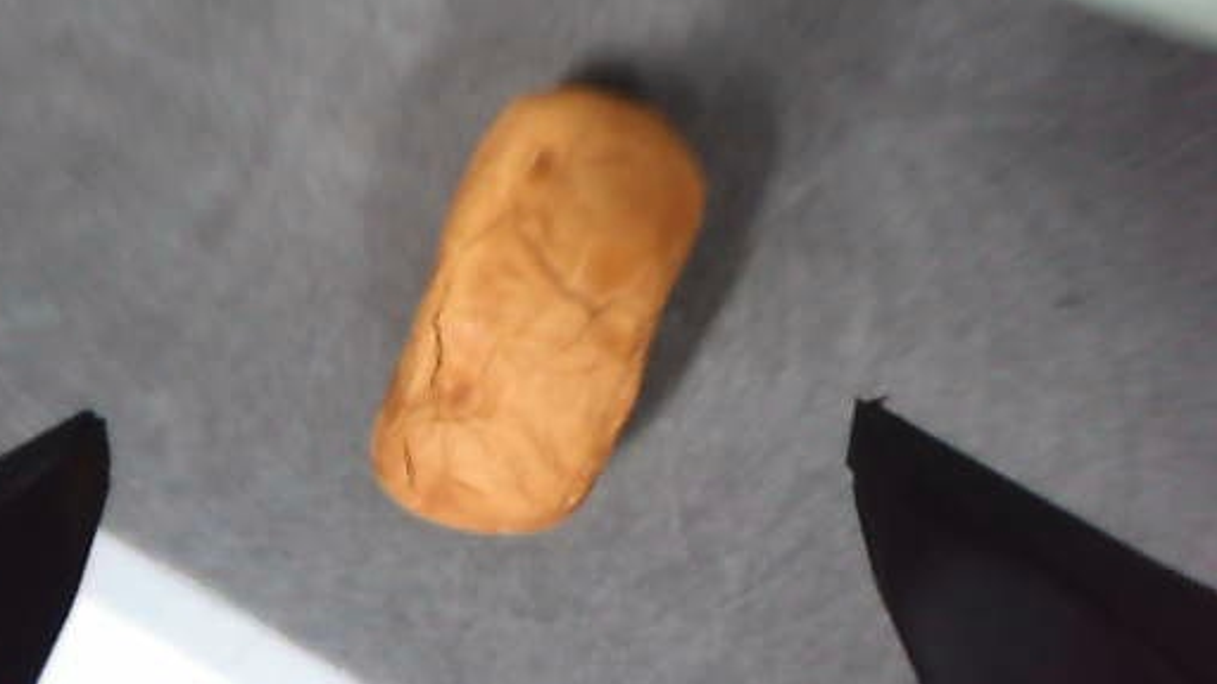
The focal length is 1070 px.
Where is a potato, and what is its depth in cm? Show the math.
Position in the image: (543, 307)
Opposite edges: (460, 530), (620, 95)
Span in the image = √((620 − 460)² + (530 − 95)²) = 463 px
Real span ≈ 9.1 cm
Distance from the camera = focal length × real span ÷ span in the image = 1070 × 9.1 ÷ 463 = 21.0 cm
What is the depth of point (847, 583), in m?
0.232
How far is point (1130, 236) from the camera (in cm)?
21.7
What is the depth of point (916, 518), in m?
0.105
